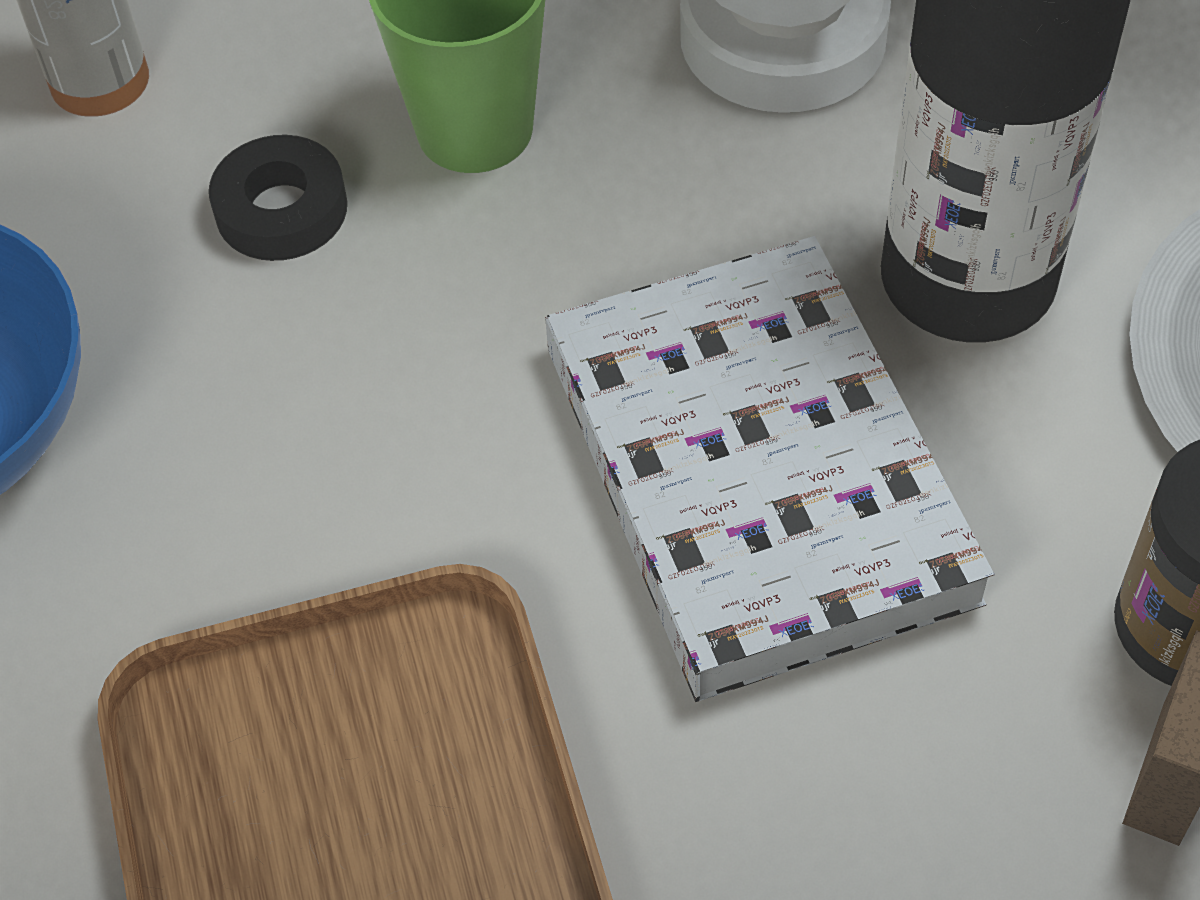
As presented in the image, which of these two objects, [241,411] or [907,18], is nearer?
[241,411]

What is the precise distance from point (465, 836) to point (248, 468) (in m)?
0.218

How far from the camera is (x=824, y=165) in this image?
105.9 centimetres

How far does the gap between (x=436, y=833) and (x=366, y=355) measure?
0.840 ft

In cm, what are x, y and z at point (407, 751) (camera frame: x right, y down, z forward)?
(-8.3, 13.0, 88.0)

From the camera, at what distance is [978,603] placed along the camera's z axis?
91.3 cm

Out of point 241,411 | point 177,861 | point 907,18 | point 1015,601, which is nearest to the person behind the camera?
point 177,861

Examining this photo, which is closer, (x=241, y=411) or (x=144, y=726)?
(x=144, y=726)

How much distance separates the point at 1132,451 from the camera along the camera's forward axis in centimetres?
95.6

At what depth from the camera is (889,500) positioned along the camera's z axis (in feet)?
2.993

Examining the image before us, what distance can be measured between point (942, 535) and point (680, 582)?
4.66 inches

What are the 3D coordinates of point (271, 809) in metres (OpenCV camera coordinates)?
(-0.140, 0.153, 0.867)

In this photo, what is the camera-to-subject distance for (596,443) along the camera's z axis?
94.1 cm

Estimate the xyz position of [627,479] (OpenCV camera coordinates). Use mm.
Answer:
(12, 13, 923)

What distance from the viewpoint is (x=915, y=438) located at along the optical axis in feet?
3.052

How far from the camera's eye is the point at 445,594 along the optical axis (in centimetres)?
92.2

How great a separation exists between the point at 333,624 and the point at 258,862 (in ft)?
0.377

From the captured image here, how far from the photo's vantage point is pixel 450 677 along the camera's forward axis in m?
0.899

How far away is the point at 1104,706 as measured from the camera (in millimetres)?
884

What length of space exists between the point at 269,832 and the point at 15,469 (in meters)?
0.201

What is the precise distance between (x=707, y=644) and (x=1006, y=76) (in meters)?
0.269

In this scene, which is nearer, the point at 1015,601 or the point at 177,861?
the point at 177,861

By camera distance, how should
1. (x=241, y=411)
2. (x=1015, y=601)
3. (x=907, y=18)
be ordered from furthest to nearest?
(x=907, y=18)
(x=241, y=411)
(x=1015, y=601)
